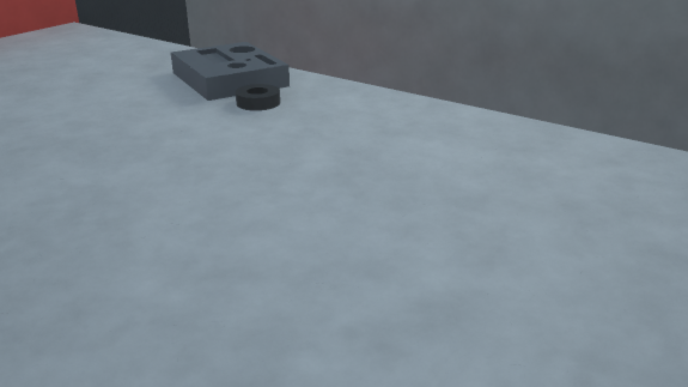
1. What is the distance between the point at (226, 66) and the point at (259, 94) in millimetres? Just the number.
81
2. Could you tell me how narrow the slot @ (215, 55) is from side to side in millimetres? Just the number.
35
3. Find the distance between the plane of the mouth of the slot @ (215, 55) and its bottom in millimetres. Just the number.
8
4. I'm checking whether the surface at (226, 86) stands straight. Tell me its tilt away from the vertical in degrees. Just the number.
0
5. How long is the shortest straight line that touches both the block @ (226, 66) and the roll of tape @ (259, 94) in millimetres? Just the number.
16
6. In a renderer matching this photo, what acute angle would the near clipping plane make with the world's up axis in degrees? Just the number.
26
